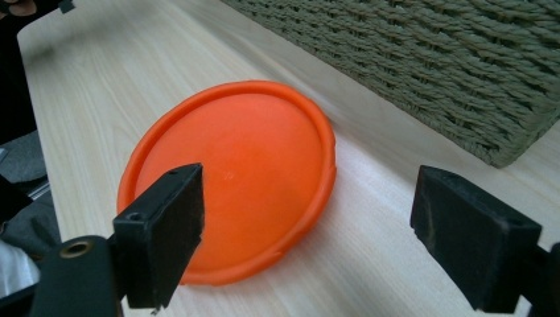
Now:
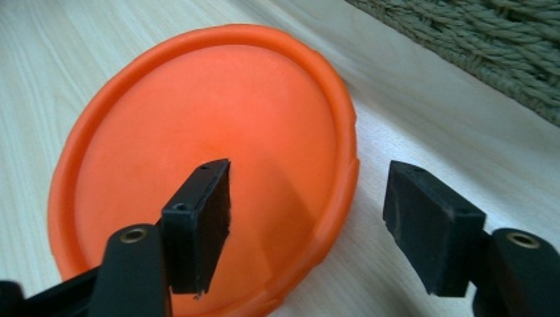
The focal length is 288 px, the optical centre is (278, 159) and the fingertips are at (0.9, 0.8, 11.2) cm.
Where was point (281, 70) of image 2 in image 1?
[285, 110]
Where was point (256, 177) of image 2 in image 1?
[265, 182]
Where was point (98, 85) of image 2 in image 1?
[149, 120]
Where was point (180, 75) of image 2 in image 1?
[213, 114]
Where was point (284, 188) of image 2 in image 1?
[285, 189]
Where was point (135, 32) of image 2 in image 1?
[177, 82]
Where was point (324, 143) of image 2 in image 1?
[313, 157]
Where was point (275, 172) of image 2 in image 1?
[279, 178]
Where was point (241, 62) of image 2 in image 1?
[257, 105]
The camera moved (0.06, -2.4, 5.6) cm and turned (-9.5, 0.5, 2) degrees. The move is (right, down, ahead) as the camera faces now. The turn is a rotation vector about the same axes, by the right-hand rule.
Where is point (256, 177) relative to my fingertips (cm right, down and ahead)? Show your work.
In image 1: (265, 182)
Lens distortion: small
With the camera's turn undone = (265, 182) rotated by (9.5, -0.5, -2) degrees = (262, 135)
Shift in y = 135 - 177 = -42 px
Pixels from centre = 135 - 159 = -24 px
Depth = (focal length * move down - pixels from centre * move ahead) / shift = (288 * (-2.4) - (-24) * 5.6) / (-42) = (-691.2 - (-134.4)) / (-42) = -556.8 / (-42) = 13.3 cm
Right of the camera = (x - centre x) * depth / focal length = (256 - 278) * 13.3 / 288 = -1.0 cm
Down from the camera = (y - centre y) * depth / focal length = (177 - 159) * 13.3 / 288 = 0.8 cm
From the fingertips = (right, down, depth) - fingertips = (-1.0, 0.8, 13.3) - (0.9, 0.8, 11.2) = (-1.9, 0.0, 2.1) cm
Between the fingers? no
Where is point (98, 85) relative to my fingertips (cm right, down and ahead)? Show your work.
In image 1: (149, 120)
Lens distortion: small
With the camera's turn undone = (149, 120) rotated by (9.5, -0.5, -2) degrees = (139, 74)
Shift in x = 139 - 98 = 41 px
Pixels from centre = 139 - 278 = -139 px
Depth = (focal length * move right - pixels from centre * move ahead) / shift = (288 * 0.06 - (-139) * 5.6) / 41 = (17.28 - (-778.4)) / 41 = 795.68 / 41 = 19.4 cm
Right of the camera ≈ -12.3 cm
Down from the camera ≈ -5.1 cm
From the fingertips = (right, down, depth) - fingertips = (-12.3, -5.1, 19.4) - (0.9, 0.8, 11.2) = (-13.2, -5.9, 8.2) cm
Between the fingers? no
